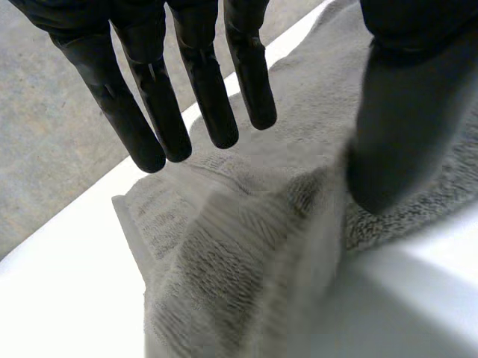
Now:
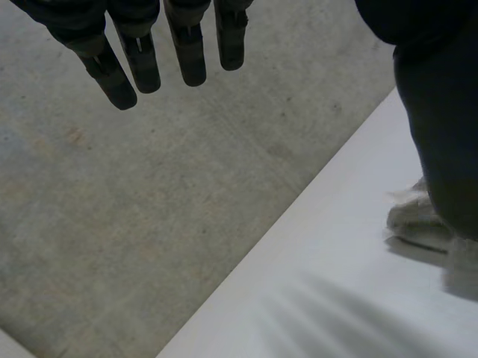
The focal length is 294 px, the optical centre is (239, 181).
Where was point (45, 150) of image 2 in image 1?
out of view
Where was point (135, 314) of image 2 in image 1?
[19, 184]
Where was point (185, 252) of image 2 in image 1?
[79, 131]
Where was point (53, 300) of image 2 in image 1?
out of view
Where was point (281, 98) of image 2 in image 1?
out of view
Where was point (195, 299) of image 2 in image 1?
[87, 178]
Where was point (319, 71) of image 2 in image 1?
out of view
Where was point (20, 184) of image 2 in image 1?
out of view
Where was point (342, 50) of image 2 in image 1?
out of view
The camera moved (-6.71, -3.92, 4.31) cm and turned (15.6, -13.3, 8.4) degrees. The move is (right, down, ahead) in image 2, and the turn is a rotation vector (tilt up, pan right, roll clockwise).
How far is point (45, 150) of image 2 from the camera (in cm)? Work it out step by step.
In image 1: out of view, so can't triangulate
Estimated depth ≈ 54.5 cm
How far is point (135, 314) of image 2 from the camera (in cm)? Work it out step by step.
In image 1: (19, 184)
Lens distortion: small
Without the rotation = (19, 184) rotated by (-15.6, 13.3, -8.4) degrees = (111, 286)
Shift in y = 286 - 314 = -28 px
Pixels from centre = 286 - 181 = 105 px
Depth = (focal length · move down - pixels from centre · move ahead) / shift = (294 · (-3.92) - 105 · 4.31) / (-28) = (-1152.48 - 452.55) / (-28) = -1605.03 / (-28) = 57.3 cm
